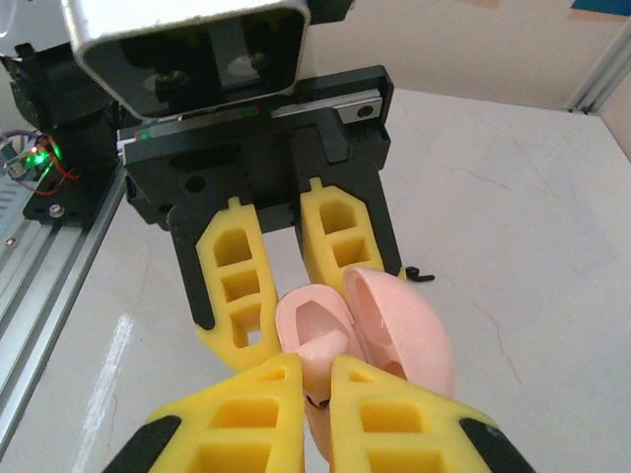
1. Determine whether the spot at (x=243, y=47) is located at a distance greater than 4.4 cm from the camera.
yes
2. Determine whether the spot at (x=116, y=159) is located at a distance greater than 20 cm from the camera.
yes
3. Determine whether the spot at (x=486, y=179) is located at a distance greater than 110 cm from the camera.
no
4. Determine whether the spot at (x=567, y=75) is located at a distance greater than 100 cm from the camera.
no
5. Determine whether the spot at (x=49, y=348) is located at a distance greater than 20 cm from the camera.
yes
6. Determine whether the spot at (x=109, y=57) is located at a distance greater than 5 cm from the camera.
yes
